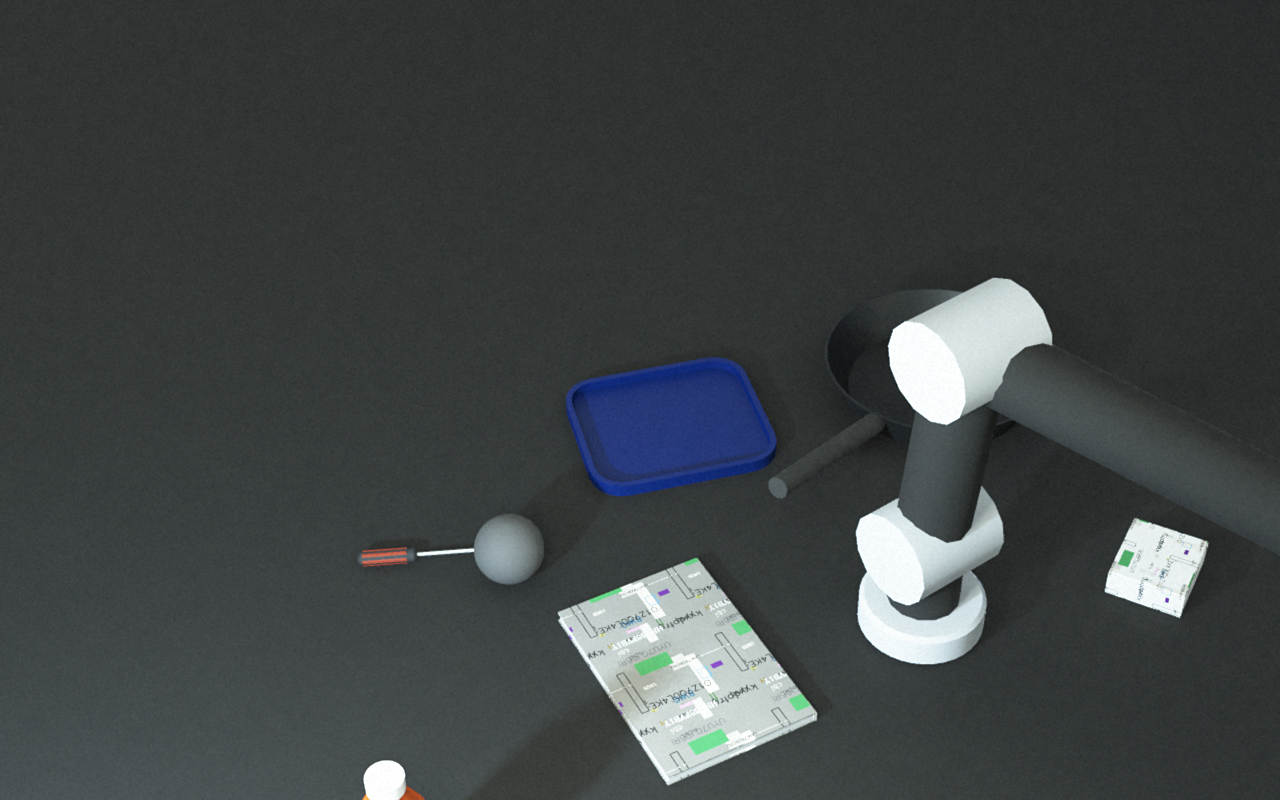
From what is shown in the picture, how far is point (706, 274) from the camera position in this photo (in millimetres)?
2094

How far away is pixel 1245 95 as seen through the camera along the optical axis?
2368mm

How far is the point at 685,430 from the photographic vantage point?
1883 millimetres

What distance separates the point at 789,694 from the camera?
1.60 metres

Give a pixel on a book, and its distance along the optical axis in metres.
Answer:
(685, 670), 1.623 metres

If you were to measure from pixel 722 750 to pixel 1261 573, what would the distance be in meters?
0.56

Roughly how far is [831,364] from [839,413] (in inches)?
2.06

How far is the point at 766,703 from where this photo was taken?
159.2 cm

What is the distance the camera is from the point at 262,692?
64.11 inches

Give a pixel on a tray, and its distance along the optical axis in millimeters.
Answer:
[669,426], 1888 millimeters

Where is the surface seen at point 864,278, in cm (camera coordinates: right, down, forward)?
(25.8, -14.0, 208.2)

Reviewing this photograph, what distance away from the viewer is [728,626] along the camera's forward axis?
166.2cm

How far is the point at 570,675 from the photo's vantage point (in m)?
1.64

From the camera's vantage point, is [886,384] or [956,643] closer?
[956,643]

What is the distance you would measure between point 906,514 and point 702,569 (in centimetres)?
23.9

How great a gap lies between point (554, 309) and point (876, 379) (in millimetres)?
376

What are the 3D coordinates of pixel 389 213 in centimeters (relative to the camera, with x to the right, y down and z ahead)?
(-30.5, -22.7, 220.3)

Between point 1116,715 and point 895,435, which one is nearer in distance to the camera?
point 1116,715

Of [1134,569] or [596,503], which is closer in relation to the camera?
[1134,569]
